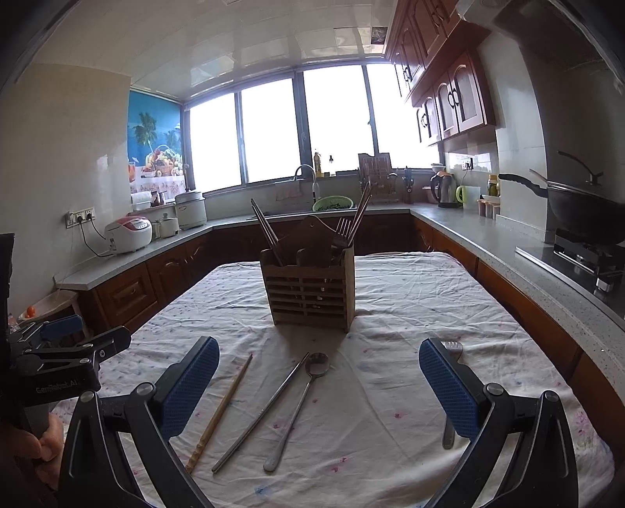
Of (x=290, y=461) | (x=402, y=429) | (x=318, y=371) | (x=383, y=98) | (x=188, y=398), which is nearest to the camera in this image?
(x=188, y=398)

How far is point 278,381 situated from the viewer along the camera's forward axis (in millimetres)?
295

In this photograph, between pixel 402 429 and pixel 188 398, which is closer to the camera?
pixel 188 398

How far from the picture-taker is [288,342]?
0.377 metres

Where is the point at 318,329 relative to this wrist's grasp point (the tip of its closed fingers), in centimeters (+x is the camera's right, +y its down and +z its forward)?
(0.0, 6.9, 27.8)

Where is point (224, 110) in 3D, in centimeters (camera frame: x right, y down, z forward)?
(-100.1, -170.5, 204.2)

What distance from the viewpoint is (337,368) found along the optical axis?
12.27 inches

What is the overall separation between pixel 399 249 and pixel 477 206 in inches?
23.89

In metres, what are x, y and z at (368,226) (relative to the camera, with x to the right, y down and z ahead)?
(0.329, -0.274, 1.526)

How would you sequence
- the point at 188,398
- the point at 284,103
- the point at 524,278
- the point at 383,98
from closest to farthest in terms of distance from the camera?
the point at 188,398
the point at 524,278
the point at 383,98
the point at 284,103

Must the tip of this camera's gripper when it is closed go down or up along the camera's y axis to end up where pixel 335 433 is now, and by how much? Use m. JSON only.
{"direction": "down", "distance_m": 0.137}

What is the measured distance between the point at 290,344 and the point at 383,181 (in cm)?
171.0

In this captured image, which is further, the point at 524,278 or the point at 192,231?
the point at 192,231

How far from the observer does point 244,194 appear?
7.139ft

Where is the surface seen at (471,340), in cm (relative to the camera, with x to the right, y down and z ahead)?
(24.1, 11.3, 31.0)

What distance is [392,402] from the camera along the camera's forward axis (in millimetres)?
240

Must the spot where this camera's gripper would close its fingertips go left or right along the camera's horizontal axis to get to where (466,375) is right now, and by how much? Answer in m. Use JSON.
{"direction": "right", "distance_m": 0.055}

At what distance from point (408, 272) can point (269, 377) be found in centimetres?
44.1

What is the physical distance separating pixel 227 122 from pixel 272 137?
572 millimetres

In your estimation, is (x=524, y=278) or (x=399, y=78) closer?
(x=524, y=278)

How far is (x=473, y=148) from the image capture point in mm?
1315

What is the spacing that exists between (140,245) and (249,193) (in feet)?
4.010

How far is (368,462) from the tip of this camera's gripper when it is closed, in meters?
0.160

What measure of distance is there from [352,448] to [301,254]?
28.2 cm

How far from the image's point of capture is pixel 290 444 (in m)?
0.200

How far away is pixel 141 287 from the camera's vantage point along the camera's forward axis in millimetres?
1007

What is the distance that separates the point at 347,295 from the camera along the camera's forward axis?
1.224 feet
